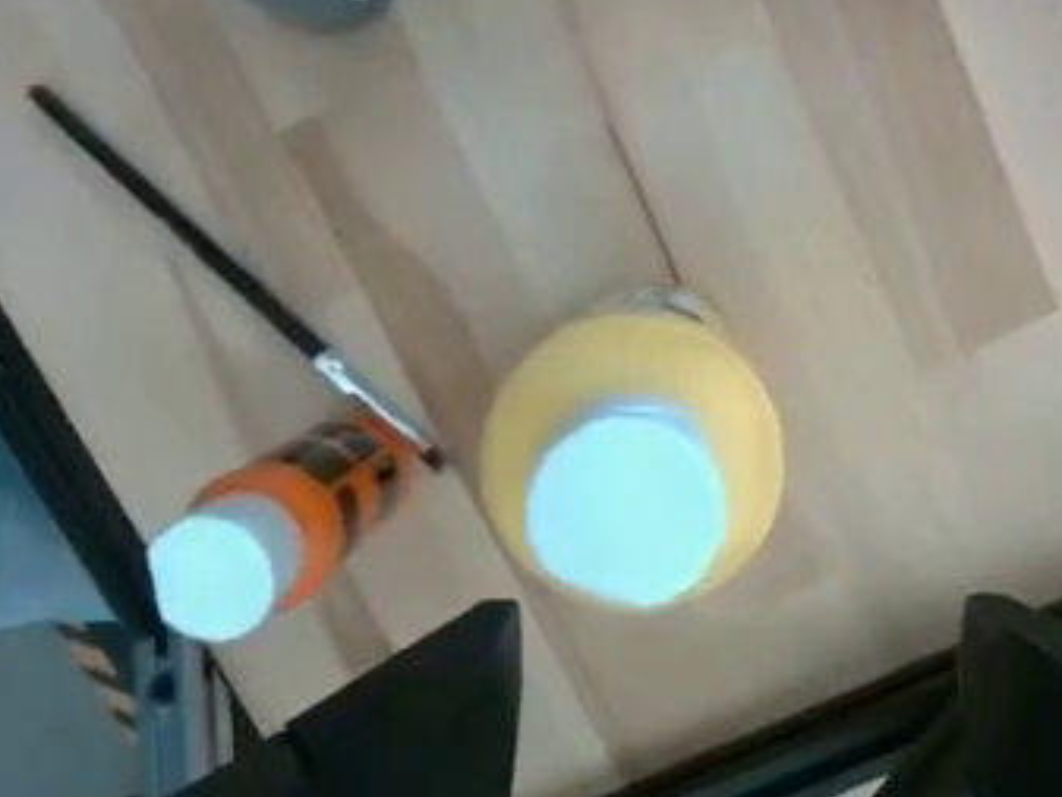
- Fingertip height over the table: 19.3 centimetres
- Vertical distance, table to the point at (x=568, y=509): 16.2 centimetres
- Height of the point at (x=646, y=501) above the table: 16.3 centimetres
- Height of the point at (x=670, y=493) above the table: 16.3 centimetres
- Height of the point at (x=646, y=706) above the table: 0.0 centimetres
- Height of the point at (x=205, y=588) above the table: 9.9 centimetres
